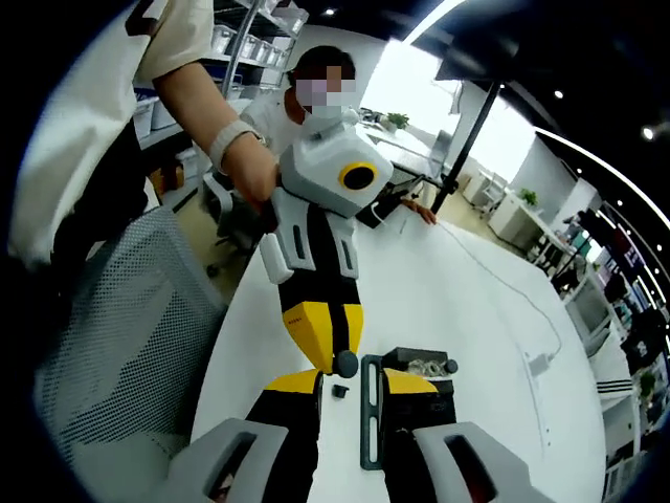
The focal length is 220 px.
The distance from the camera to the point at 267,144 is 652 mm.
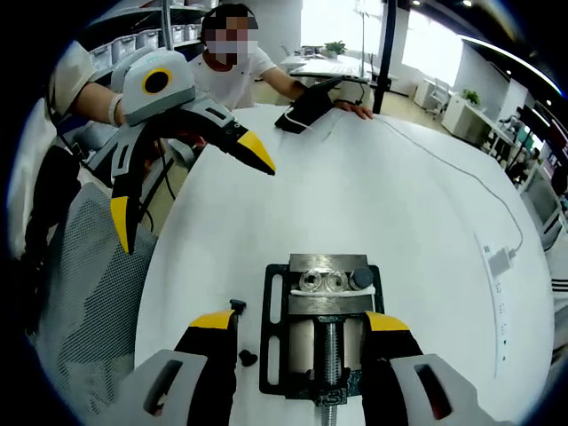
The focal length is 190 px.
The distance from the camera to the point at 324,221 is 259 mm.
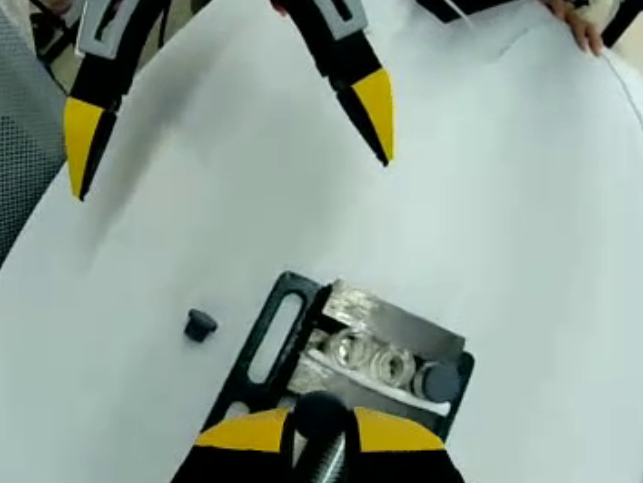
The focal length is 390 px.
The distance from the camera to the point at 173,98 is 267 mm.
